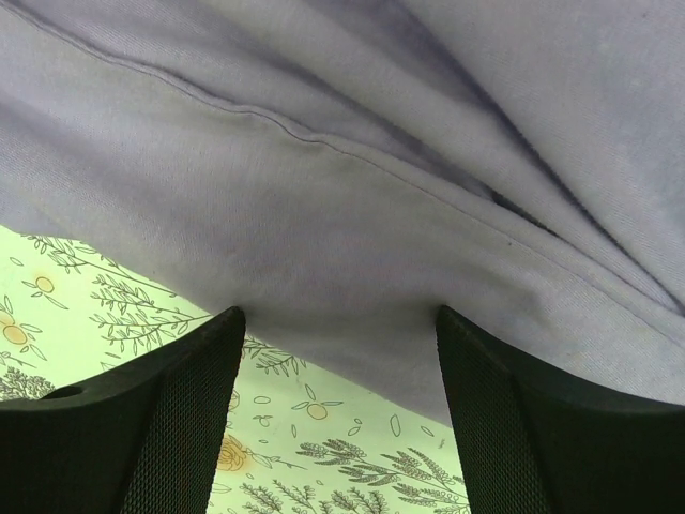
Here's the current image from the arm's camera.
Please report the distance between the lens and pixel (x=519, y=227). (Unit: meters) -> roughly 0.125 meters
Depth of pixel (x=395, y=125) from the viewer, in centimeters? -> roughly 11.9 centimeters
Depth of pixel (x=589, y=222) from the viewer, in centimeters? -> roughly 12.2 centimeters
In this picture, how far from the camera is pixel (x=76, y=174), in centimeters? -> roughly 14.0 centimeters
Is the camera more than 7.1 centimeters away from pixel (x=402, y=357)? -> yes
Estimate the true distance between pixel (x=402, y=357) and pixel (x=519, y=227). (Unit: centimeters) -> roughly 6.4 centimeters
